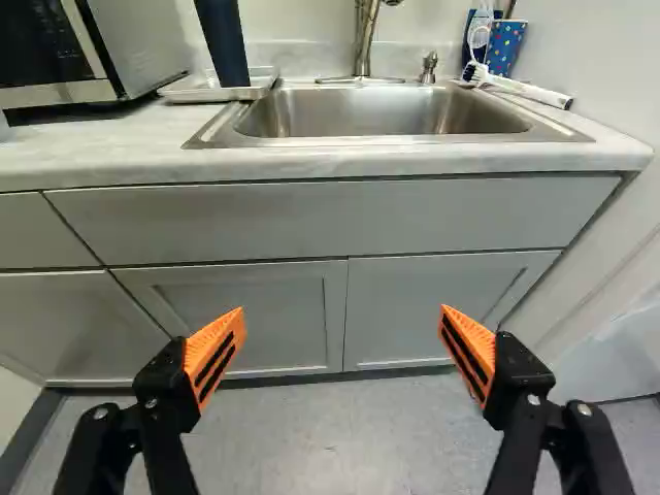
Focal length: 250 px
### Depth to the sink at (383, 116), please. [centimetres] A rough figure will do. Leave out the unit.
73

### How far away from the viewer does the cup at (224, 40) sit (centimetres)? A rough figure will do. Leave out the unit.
52

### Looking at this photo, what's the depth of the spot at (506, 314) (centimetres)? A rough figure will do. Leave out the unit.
68

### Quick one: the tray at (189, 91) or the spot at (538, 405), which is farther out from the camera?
tray at (189, 91)

